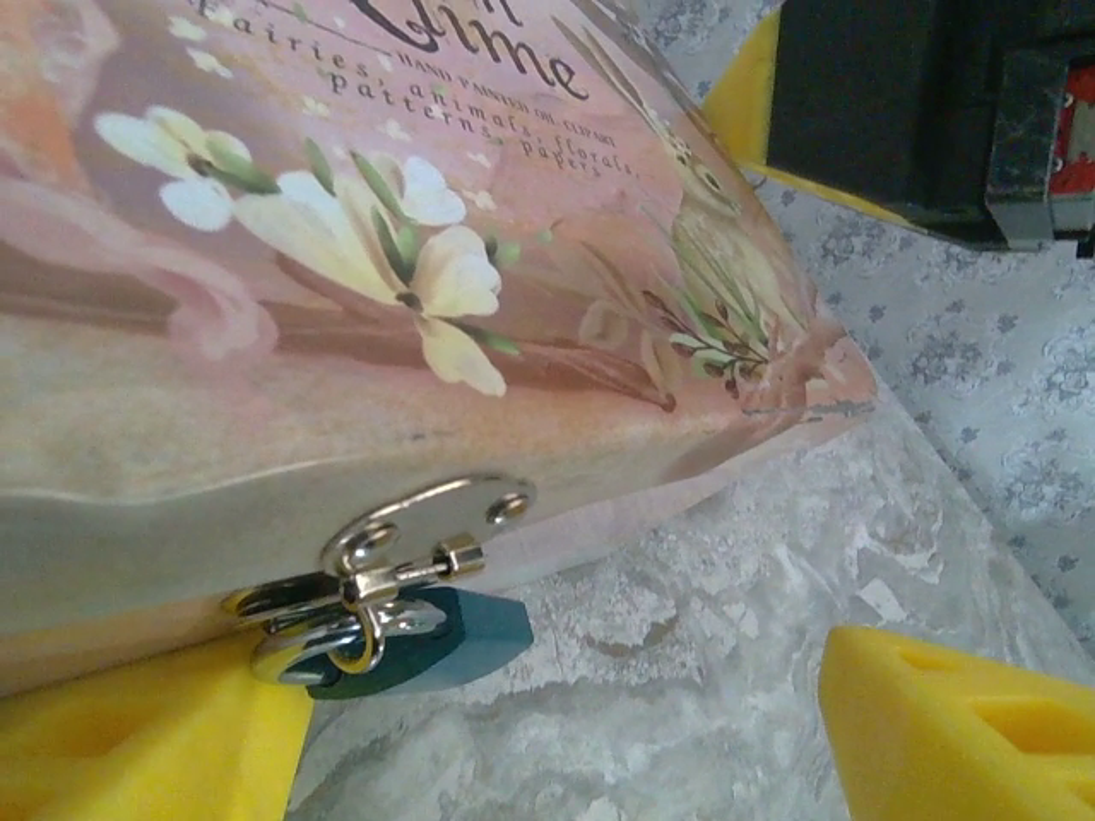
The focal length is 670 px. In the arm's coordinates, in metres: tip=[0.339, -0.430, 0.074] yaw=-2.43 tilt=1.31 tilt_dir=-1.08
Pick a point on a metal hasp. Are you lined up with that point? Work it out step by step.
Metal hasp: pixel (332, 620)
Where the gripper would land if lowered vertically: (383, 759)
Offset right in the image ≈ -0.034 m
Offset up in the image ≈ -0.006 m (as if seen from straight overhead; perspective puts the point's pixel above the landing spot)
Image right, in the arm's axes = (cos(yaw), sin(yaw)) = (cos(-2.43), sin(-2.43)) = (-0.757, -0.653)
Image up, in the arm's axes = (-sin(yaw), cos(yaw)) = (0.653, -0.757)
Move = offset right * image right + offset up * image up = -0.034 * (-0.757, -0.653) + (-0.006) * (0.653, -0.757) = (0.022, 0.027) m
New position = tip + move = (0.339, -0.430) + (0.022, 0.027) = (0.361, -0.403) m
Distance to move = sqrt(0.022^2 + 0.027^2) = 0.035 m
Lined up (within 0.02 m)? 0.035 >= 0.02, so no
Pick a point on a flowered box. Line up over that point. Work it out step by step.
Flowered box: pixel (339, 255)
Where the gripper would land if lowered vertically: (383, 759)
Offset right in the image ≈ -0.052 m
Offset up in the image ≈ 0.010 m
Image right, in the arm's axes = (cos(yaw), sin(yaw)) = (cos(-2.43), sin(-2.43)) = (-0.757, -0.653)
Image up, in the arm's axes = (-sin(yaw), cos(yaw)) = (0.653, -0.757)
Move = offset right * image right + offset up * image up = -0.052 * (-0.757, -0.653) + 0.010 * (0.653, -0.757) = (0.046, 0.026) m
New position = tip + move = (0.339, -0.430) + (0.046, 0.026) = (0.385, -0.404) m
Distance to move = sqrt(0.046^2 + 0.026^2) = 0.053 m
Already lined up (within 0.02 m)? 0.053 >= 0.02, so no
